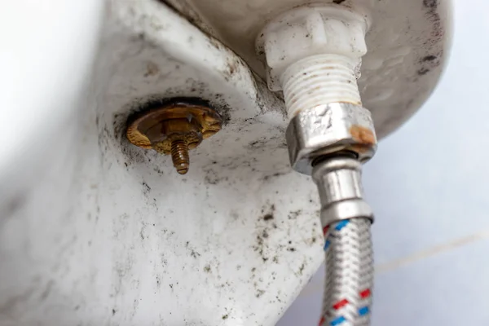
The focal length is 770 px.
breadth of the metal ferrule at <341, 190> - 0.5 inches
the brass fitting at <174, 129> grasp width - 1.1 inches
length (the metal ferrule at <341, 190>) - 0.7 inches
estimated 3D distance, the corroded metal nut at <329, 134> to the metal ferrule at <341, 190> - 0.6 inches
estimated depth of the white plastic threaded pipe at <319, 82> - 8.6 inches
the corroded metal nut at <329, 134> actual length - 1.0 inches
